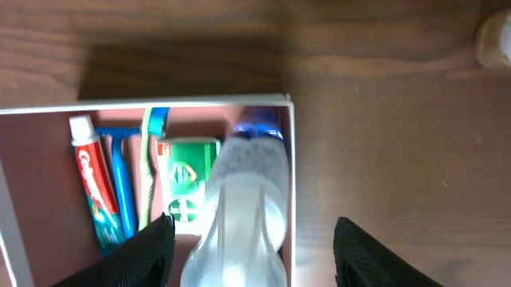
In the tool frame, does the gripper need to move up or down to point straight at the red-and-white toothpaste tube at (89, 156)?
down
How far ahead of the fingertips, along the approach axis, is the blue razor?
141 millimeters
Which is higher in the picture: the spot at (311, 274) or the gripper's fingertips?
the gripper's fingertips
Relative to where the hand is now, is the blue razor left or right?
left
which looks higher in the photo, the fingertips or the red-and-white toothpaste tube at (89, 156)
the red-and-white toothpaste tube at (89, 156)
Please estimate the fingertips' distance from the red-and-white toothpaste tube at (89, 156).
196 millimeters
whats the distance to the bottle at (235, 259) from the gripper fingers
16 millimeters
